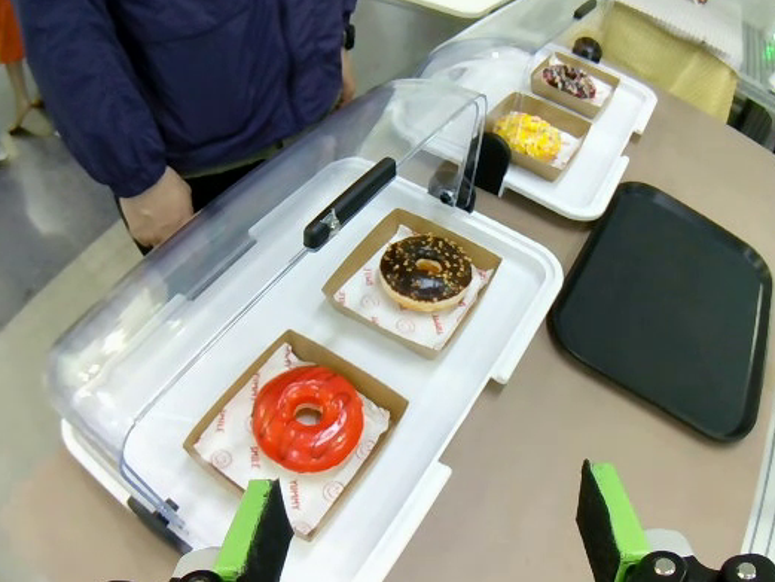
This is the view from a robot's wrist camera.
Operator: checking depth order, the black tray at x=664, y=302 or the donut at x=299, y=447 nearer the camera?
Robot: donut
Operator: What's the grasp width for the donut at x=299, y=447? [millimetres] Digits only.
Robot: 89
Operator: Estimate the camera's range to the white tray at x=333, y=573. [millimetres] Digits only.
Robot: 381
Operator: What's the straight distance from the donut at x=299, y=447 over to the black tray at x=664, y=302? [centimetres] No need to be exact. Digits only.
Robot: 45
